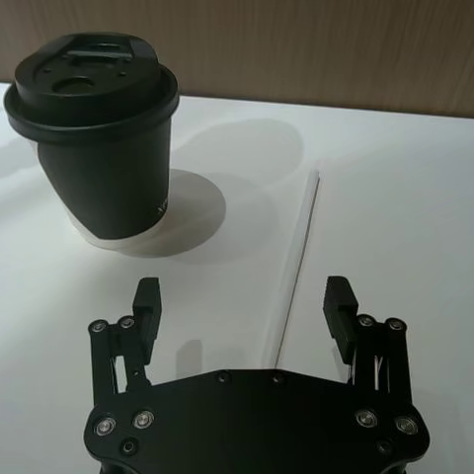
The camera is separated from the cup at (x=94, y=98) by 18cm.
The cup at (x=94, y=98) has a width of 8cm.
